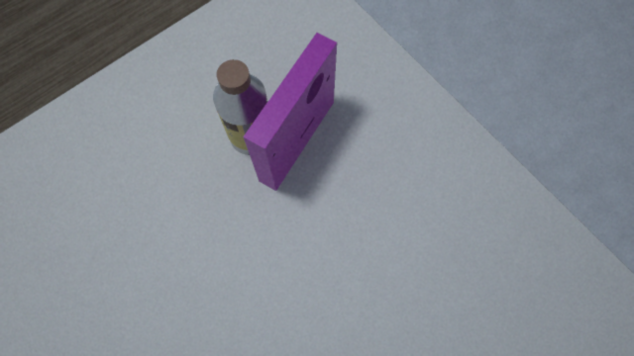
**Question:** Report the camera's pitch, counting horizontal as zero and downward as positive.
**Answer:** roughly 70°

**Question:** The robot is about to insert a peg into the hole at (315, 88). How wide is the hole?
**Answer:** roughly 1.3 inches

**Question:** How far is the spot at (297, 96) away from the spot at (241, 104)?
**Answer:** roughly 2.2 inches

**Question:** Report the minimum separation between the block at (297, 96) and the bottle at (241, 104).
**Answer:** roughly 0.5 inches

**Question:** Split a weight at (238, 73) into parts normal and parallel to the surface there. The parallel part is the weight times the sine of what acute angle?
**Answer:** roughly 0°

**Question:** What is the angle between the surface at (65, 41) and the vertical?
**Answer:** roughly 0°

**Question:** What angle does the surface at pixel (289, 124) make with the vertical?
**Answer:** roughly 0°

